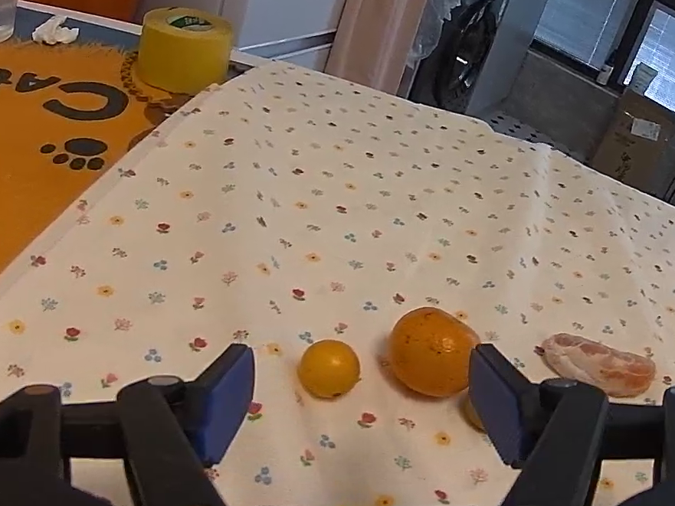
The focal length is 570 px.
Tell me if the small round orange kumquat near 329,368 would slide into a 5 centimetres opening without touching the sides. yes
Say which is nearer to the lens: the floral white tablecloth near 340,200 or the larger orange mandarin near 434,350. the larger orange mandarin
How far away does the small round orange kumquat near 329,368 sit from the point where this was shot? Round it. 23 centimetres
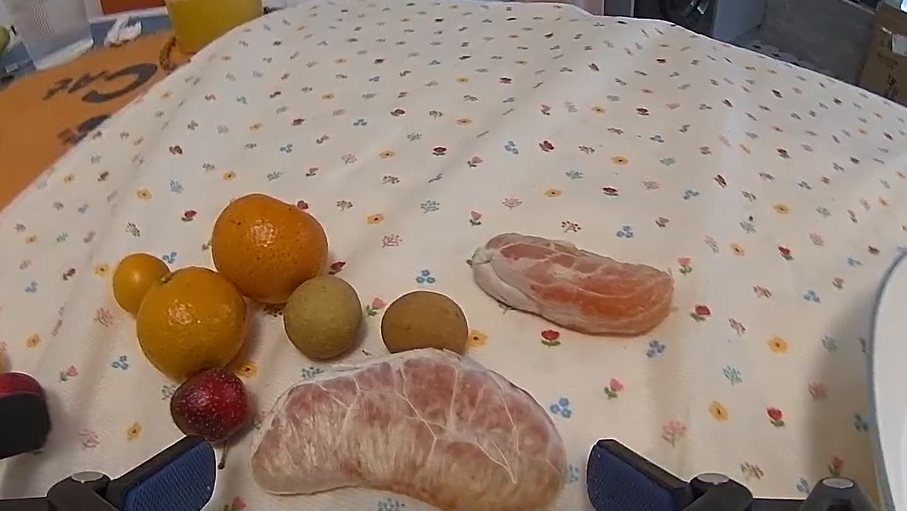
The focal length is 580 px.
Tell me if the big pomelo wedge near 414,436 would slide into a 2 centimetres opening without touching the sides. no
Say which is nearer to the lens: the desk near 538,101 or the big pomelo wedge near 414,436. the big pomelo wedge
